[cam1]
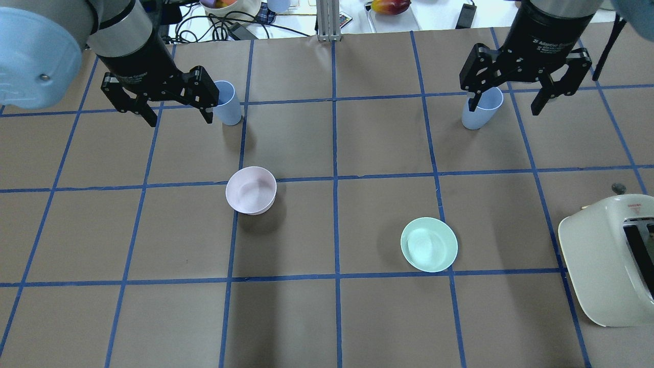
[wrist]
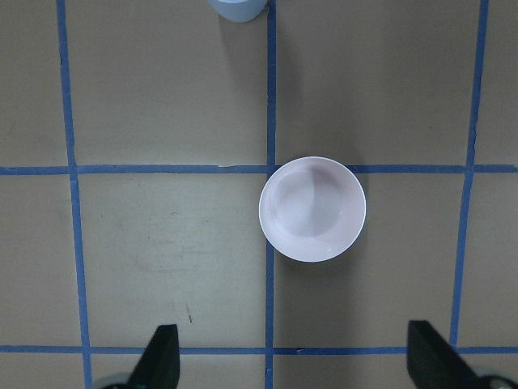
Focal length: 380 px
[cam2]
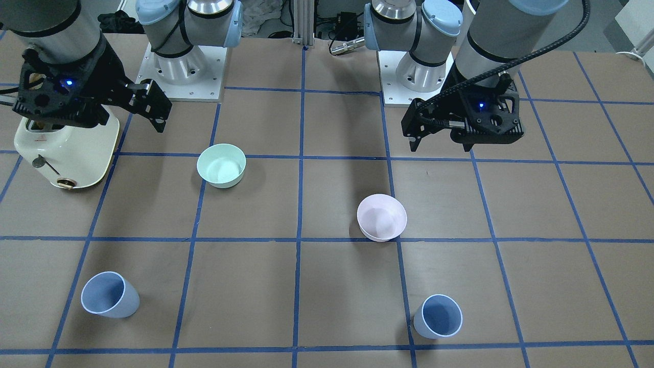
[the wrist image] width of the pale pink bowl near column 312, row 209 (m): 0.12
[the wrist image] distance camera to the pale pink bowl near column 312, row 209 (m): 0.46
